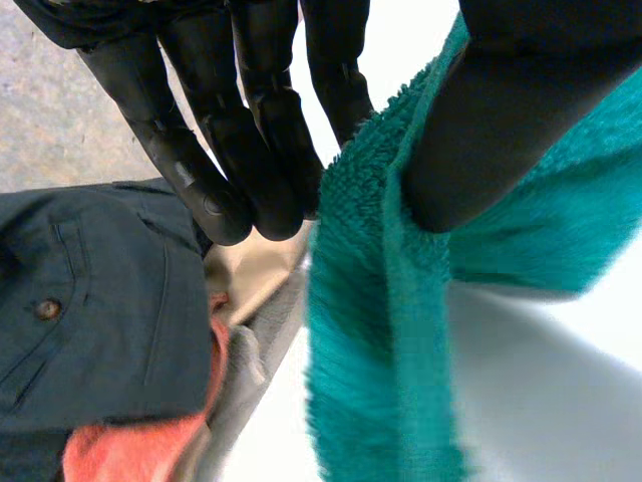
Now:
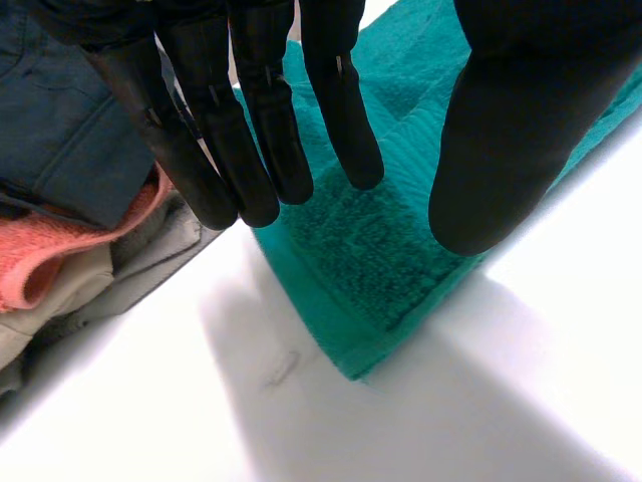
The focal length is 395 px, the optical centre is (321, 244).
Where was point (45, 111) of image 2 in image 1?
[121, 341]
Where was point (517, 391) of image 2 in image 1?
out of view
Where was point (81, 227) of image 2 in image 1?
[179, 419]
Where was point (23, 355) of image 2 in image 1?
out of view
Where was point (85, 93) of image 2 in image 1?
[142, 309]
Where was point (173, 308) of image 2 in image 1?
[268, 454]
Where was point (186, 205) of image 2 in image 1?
[243, 344]
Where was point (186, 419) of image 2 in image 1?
out of view
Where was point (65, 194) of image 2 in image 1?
[161, 405]
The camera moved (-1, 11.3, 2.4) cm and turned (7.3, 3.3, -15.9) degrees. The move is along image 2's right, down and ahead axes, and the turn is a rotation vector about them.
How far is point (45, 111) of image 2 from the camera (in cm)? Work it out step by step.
Match in image 1: (121, 341)
Lens distortion: small
With the camera's turn undone = (121, 341) rotated by (-7.3, -3.3, 15.9) degrees = (57, 333)
Disparity in y = 333 - 111 = 222 px
Pixels from centre = 333 - 244 = 89 px
Depth = (focal length × move down - pixels from centre × move ahead) / disparity = (395 × 11.3 - 89 × 2.4) / 222 = (4463.5 - 213.6) / 222 = 4249.9 / 222 = 19.1 cm
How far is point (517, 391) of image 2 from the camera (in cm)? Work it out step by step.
Match in image 1: out of view, so can't triangulate
Estimated depth ≈ 10.3 cm
